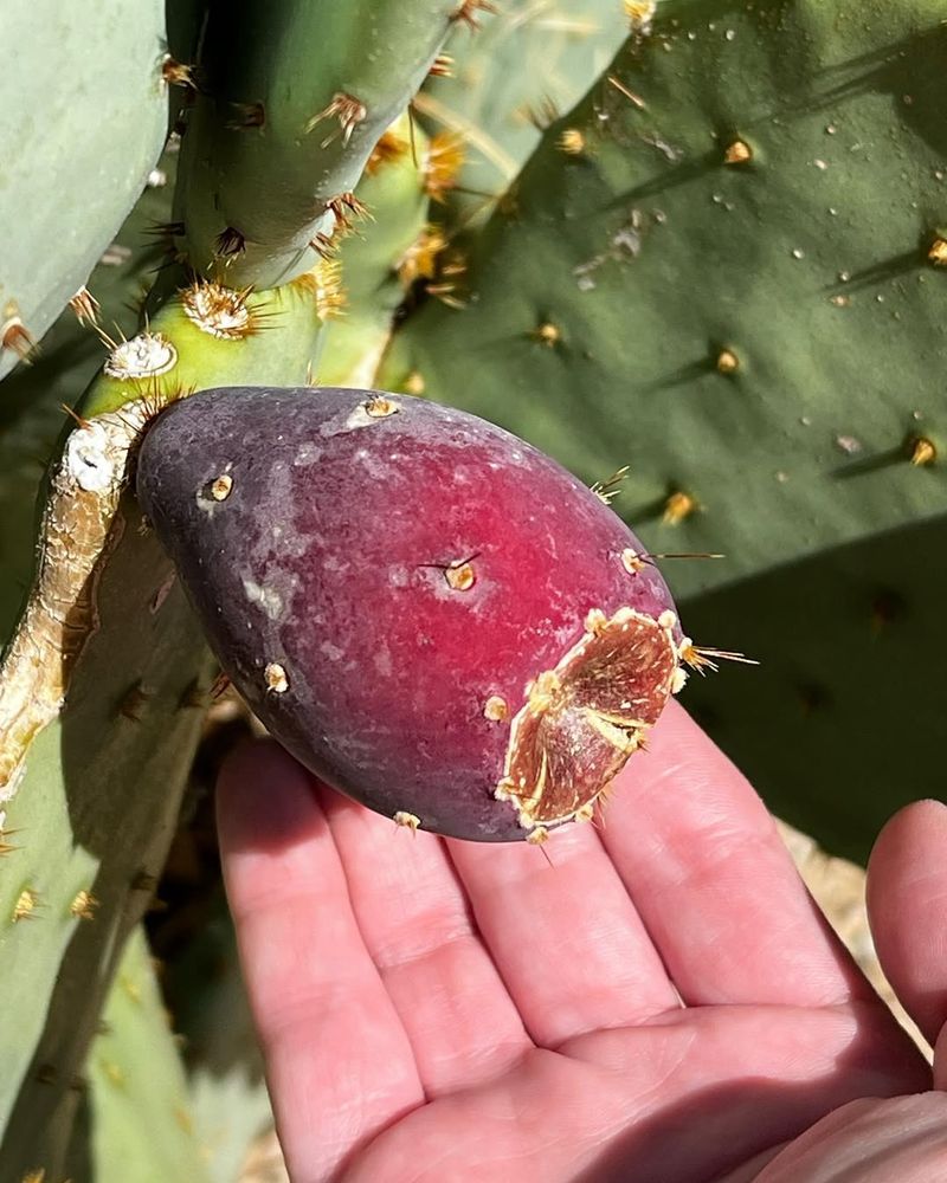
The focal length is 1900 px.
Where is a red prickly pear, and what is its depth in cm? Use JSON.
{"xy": [417, 601], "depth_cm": 24.1}
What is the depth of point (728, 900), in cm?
34.7
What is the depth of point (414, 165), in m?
0.324
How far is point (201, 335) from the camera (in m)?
0.285
